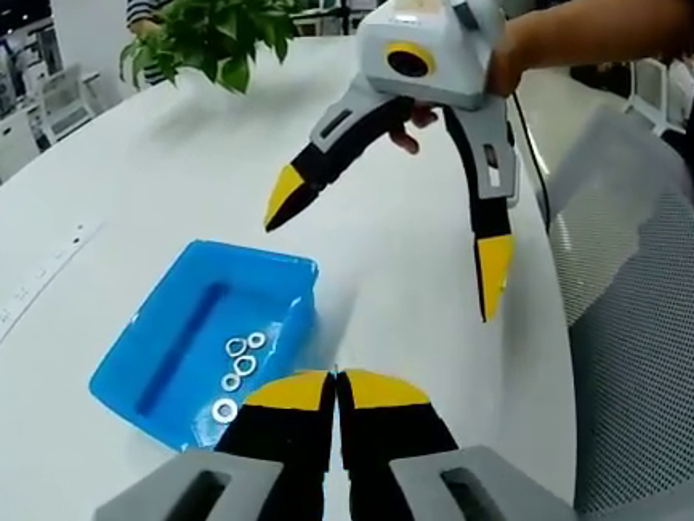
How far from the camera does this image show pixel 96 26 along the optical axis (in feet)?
5.755

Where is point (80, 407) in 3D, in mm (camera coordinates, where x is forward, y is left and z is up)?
(207, 227, -139)

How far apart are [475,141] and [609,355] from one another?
243 millimetres

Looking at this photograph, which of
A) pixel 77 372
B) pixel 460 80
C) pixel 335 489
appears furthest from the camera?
pixel 77 372

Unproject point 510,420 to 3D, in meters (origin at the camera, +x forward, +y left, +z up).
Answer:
(0.210, -0.120, -0.121)

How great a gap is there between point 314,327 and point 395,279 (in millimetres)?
88

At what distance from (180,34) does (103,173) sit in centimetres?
31.2

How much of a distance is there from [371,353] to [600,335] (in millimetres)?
239

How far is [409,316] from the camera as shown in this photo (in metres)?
0.285

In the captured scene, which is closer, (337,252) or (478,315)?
(478,315)

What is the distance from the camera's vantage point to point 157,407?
218mm

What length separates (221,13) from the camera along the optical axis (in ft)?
1.508

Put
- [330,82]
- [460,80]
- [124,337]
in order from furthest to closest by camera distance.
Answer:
[330,82] > [124,337] > [460,80]

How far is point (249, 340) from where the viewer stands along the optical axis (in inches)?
10.49

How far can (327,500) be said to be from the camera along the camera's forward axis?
0.587 ft

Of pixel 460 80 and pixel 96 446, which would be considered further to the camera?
pixel 96 446

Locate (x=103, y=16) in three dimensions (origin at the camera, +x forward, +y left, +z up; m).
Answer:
(1.723, 2.066, 1.974)

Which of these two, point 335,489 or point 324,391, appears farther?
point 335,489

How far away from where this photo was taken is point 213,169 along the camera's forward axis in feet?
1.595

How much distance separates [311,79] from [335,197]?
1.989 feet

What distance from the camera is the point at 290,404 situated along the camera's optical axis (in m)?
0.089

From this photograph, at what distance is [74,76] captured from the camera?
1681mm

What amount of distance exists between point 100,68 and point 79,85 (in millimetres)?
333
